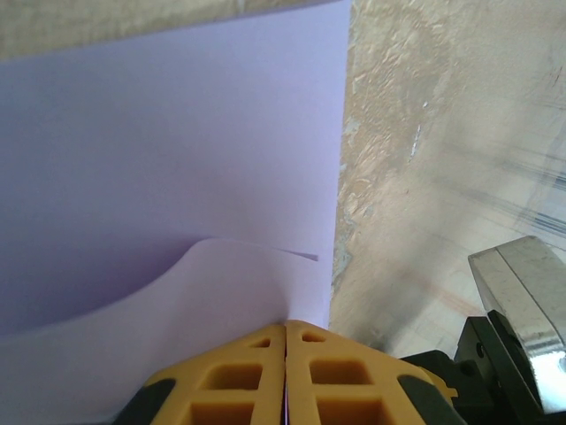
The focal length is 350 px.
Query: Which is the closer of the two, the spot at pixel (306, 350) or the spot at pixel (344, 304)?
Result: the spot at pixel (306, 350)
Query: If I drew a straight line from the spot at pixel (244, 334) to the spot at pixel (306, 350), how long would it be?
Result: 1.5 cm
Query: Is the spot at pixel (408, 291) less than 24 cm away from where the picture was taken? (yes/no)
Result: yes
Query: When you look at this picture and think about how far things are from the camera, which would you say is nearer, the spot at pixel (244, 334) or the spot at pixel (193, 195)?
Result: the spot at pixel (193, 195)
